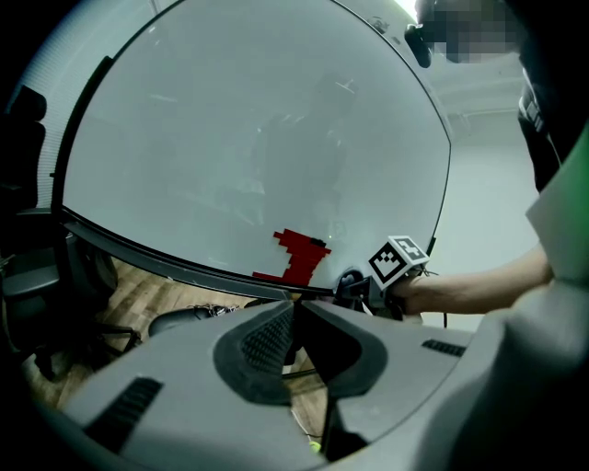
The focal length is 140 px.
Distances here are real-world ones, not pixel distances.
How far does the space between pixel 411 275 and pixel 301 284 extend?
0.615 ft

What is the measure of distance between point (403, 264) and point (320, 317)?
17.3 cm

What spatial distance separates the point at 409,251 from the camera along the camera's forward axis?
0.184 meters

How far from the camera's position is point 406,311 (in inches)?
6.92

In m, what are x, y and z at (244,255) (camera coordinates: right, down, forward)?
(-0.073, 0.030, 0.192)

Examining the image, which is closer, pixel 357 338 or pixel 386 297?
pixel 357 338

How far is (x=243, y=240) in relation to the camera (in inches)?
7.37

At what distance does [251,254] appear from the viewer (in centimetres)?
19.4

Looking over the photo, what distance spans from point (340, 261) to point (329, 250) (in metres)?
0.040

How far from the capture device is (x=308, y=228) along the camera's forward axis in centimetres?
21.8

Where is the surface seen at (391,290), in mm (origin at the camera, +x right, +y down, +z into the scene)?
(158, 92, 191)

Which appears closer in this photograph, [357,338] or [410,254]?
[357,338]

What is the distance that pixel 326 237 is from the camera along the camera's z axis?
235 mm

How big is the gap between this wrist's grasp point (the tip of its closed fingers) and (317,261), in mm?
133

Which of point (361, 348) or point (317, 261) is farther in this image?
point (317, 261)

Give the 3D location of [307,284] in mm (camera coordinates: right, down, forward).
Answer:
(24, 92, 243)

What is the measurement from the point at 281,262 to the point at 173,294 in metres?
1.031

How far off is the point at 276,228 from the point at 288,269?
2.84 inches

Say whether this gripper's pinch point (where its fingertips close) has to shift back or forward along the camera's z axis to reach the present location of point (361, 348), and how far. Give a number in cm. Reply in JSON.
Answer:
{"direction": "back", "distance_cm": 6.2}

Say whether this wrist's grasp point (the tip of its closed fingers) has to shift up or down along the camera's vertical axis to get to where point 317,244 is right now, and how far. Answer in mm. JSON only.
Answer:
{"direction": "up", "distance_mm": 36}

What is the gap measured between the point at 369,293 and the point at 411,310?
0.078 metres

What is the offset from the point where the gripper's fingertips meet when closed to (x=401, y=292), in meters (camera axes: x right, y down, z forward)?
(0.162, 0.041, 0.070)

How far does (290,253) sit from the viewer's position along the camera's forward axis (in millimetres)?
215

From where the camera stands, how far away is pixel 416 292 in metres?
0.164

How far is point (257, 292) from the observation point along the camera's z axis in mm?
193
